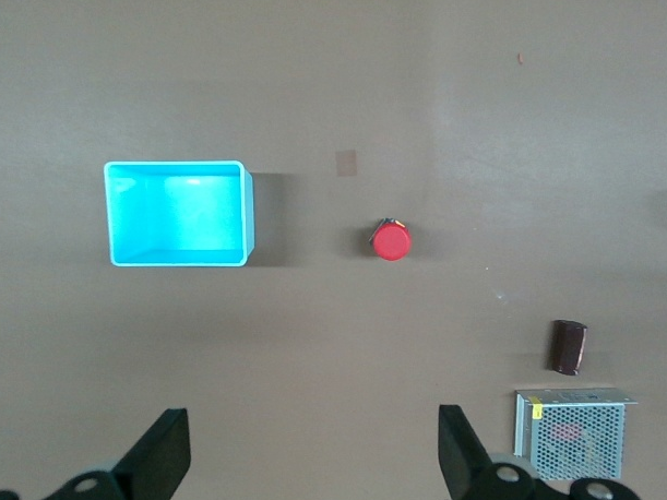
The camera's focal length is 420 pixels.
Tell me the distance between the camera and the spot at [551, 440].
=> 0.498 m
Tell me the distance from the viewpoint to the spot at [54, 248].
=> 0.520 m
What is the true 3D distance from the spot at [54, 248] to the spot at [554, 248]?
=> 0.608 m
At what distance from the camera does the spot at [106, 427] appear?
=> 0.547 m
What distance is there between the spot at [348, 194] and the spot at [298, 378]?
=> 0.237 m
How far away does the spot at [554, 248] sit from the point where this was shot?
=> 0.503 m
